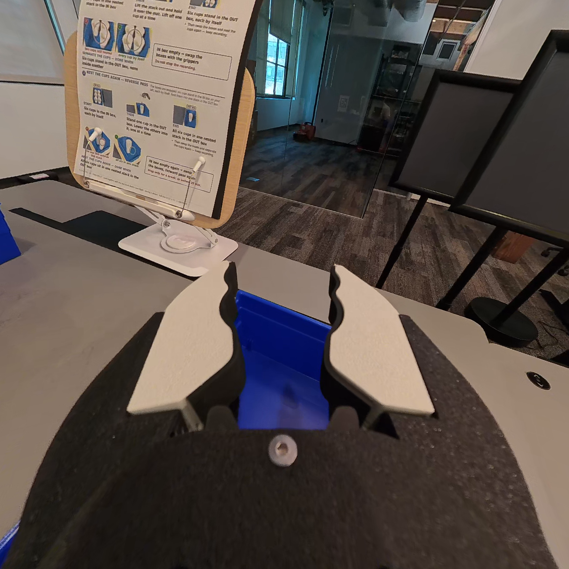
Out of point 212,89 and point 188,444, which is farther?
point 212,89

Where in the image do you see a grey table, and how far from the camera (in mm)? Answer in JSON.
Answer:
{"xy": [77, 292], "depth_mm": 409}

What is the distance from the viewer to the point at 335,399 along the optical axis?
0.234 feet

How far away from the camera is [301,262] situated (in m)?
1.863

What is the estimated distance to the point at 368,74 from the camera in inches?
192.22

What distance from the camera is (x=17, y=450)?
0.802 feet

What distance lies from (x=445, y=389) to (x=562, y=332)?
2405mm

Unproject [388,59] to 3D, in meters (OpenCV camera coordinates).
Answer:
(2.038, -4.390, 4.656)

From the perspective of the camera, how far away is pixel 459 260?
7.290 feet

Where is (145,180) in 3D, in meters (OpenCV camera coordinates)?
(-0.230, -0.172, 0.395)

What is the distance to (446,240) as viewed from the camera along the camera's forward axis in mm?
2521

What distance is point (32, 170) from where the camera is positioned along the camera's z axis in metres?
2.371

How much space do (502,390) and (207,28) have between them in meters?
0.682

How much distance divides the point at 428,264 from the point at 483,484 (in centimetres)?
237.7

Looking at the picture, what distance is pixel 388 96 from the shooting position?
16.122 feet

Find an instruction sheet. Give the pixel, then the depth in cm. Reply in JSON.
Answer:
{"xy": [163, 124], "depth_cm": 36.7}

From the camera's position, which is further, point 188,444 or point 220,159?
point 220,159

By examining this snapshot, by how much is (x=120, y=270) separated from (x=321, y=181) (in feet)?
11.894

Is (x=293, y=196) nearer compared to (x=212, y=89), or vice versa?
(x=212, y=89)
